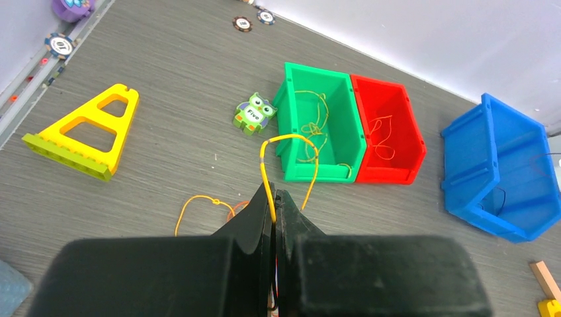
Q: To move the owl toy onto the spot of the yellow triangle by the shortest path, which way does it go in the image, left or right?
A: left
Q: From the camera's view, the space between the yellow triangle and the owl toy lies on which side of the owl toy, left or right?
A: left
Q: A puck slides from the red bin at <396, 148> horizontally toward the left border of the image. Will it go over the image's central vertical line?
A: yes
